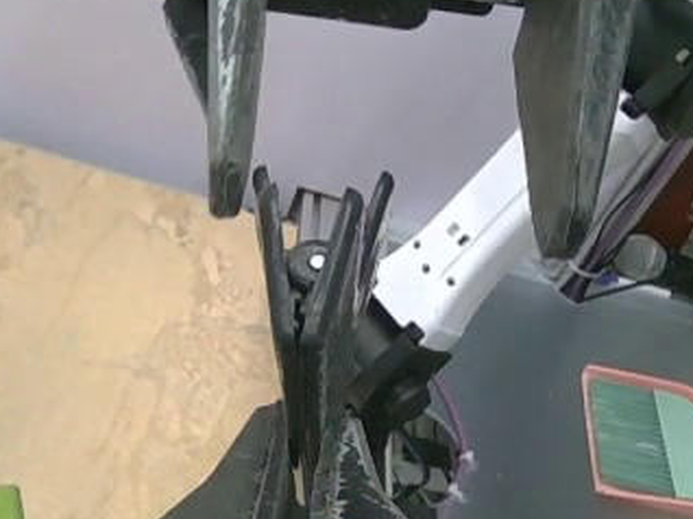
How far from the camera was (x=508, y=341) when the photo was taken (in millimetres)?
803

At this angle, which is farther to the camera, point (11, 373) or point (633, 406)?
point (633, 406)

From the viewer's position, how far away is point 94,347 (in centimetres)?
64.2

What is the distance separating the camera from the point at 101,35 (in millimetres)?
750

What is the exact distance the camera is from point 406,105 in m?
0.802

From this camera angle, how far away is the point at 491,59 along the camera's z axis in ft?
2.527

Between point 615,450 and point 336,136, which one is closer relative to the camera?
point 615,450

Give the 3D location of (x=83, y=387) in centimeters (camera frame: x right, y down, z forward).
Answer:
(-19.0, 9.3, 61.3)

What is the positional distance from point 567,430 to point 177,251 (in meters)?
0.377

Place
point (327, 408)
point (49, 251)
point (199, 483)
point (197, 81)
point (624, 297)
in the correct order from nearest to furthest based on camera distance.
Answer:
point (327, 408) < point (197, 81) < point (199, 483) < point (49, 251) < point (624, 297)

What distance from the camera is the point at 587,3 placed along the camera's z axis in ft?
0.473

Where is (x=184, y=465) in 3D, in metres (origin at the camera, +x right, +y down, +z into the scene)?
(-0.115, 0.146, 0.596)

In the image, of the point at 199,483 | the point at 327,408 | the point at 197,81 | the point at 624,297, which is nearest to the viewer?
the point at 327,408

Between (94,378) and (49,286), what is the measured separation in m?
0.095

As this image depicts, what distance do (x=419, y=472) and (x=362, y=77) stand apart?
36.1 centimetres

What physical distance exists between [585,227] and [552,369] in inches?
26.81

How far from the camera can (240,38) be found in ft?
0.449

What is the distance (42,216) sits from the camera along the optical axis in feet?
2.365

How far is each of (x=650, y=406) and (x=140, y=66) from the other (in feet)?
1.831

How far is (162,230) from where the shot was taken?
2.497 feet

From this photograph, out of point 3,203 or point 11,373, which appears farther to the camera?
point 3,203

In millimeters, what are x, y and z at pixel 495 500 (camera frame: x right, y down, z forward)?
(117, 189, 659)

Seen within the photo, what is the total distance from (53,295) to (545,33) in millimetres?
566
